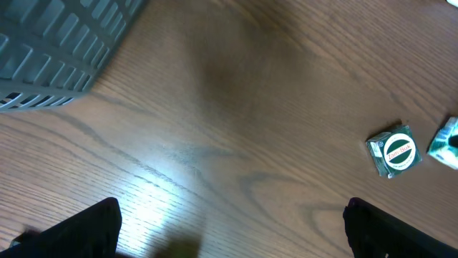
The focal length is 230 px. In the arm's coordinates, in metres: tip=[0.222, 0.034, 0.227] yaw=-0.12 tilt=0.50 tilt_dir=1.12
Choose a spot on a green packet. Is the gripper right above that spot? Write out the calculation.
Green packet: at (395, 153)
Going straight down, the gripper lands at: (200, 154)
Gap right in the picture ~ 0.293 m
Gap up in the picture ~ 0.003 m
Picture right, in the arm's axes = (cos(yaw), sin(yaw)) = (cos(-0.12), sin(-0.12)) = (0.993, -0.120)
Picture up, in the arm's axes = (-sin(yaw), cos(yaw)) = (0.120, 0.993)
Move = gap right * picture right + gap up * picture up = 0.293 * (0.993, -0.120) + 0.003 * (0.120, 0.993) = (0.291, -0.032) m
Goal = tip + move = (0.222, 0.034) + (0.291, -0.032) = (0.513, 0.002) m
Length of the move = sqrt(0.291**2 + (-0.032)**2) = 0.293 m
Lined up (within 0.02 m)? 0.293 >= 0.02, so no
